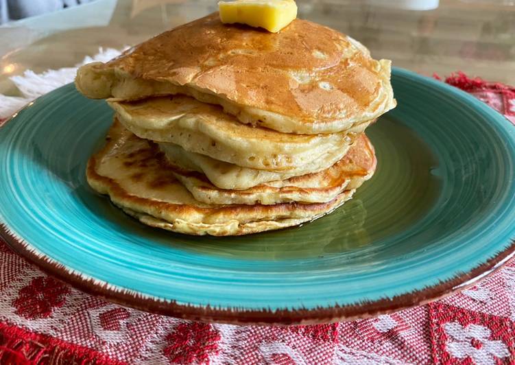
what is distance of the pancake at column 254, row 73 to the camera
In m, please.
approximately 0.325 m
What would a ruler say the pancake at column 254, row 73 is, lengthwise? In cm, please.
approximately 13.6 cm
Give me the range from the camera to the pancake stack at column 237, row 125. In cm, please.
approximately 31.3 cm
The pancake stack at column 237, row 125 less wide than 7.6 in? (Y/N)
Y
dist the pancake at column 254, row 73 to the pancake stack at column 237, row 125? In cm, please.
approximately 2.7 cm
